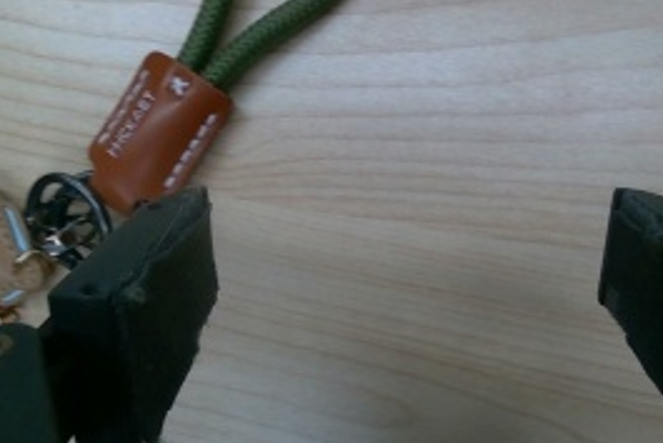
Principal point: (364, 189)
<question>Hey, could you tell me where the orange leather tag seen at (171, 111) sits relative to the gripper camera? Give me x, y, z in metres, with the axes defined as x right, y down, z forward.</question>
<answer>(-0.047, -0.019, 0.131)</answer>
